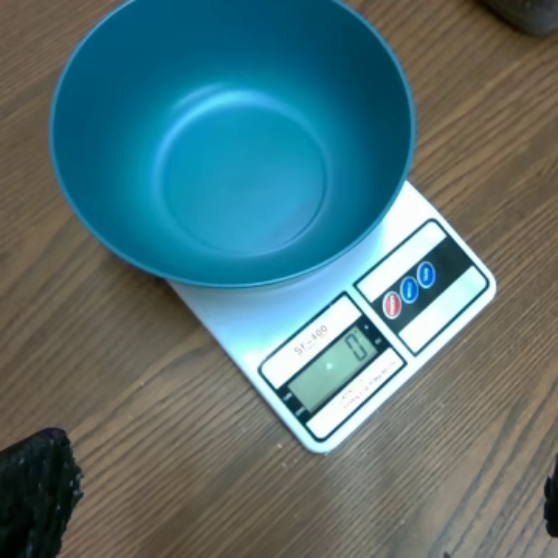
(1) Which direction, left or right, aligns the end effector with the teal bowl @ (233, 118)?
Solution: left
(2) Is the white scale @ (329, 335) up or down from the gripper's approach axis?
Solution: down
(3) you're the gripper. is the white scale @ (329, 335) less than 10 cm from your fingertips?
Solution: no
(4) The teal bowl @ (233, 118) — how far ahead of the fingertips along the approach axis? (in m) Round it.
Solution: 0.25 m
